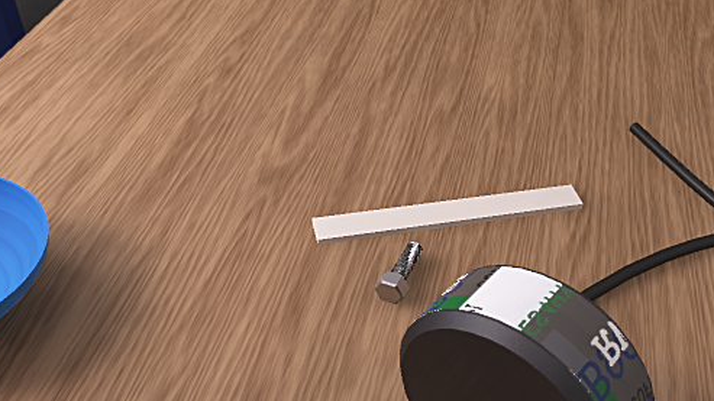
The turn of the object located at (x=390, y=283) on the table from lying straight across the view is 65°.
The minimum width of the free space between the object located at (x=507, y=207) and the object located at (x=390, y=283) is 0.6 inches.
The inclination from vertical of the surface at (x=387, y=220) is 90°.
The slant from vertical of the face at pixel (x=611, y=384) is 45°.
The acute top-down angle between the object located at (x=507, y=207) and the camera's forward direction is 79°.
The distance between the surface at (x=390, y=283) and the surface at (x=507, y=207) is 3.4 inches.
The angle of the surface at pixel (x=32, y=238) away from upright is 40°.
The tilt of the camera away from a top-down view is 51°.
